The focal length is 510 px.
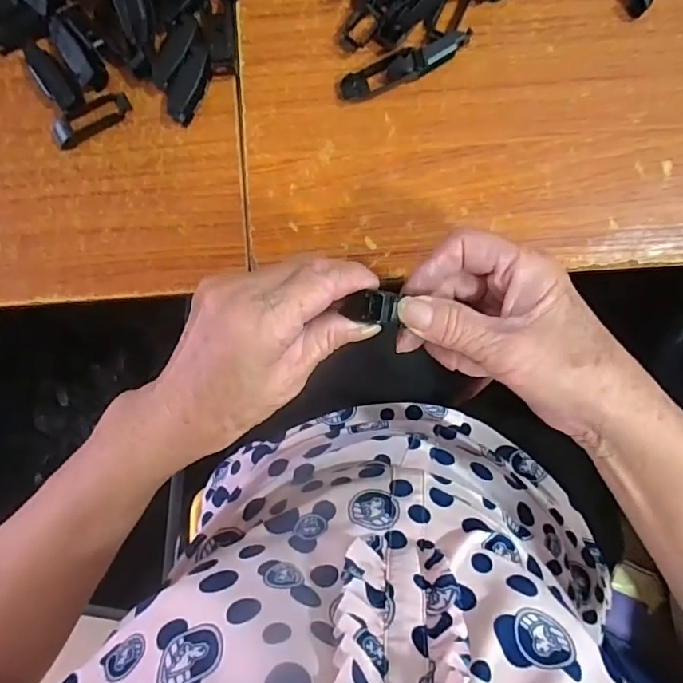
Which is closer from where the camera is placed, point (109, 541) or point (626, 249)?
point (109, 541)

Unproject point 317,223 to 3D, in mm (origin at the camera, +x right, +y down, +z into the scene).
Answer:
(-16, -80, 346)

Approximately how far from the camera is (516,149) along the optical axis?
0.337 m

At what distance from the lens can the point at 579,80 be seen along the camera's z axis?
1.096 ft

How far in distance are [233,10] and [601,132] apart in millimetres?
255

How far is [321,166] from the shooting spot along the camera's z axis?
1.131ft

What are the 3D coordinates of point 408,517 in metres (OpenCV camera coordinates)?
(0.039, 0.104, 0.303)

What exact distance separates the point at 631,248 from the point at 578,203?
45 mm

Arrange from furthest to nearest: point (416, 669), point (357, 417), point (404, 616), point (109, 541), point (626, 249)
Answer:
point (357, 417) → point (626, 249) → point (109, 541) → point (404, 616) → point (416, 669)

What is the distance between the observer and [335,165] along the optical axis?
1.129 ft

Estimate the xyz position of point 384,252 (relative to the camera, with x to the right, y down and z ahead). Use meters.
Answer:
(0.029, -0.060, 0.345)

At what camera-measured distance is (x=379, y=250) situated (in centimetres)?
34.5

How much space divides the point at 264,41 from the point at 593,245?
10.07 inches

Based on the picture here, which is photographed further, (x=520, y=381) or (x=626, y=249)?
(x=626, y=249)

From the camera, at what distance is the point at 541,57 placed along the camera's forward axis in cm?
33.4

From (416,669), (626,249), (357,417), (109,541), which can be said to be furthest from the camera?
(357,417)

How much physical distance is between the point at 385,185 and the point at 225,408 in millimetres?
188

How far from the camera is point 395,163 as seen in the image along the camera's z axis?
34.1 centimetres

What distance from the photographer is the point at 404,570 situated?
0.266 meters

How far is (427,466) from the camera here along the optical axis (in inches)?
14.53

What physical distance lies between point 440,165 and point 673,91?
0.153 meters

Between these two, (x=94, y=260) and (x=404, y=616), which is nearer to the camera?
(x=404, y=616)

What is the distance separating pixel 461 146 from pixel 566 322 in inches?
6.32
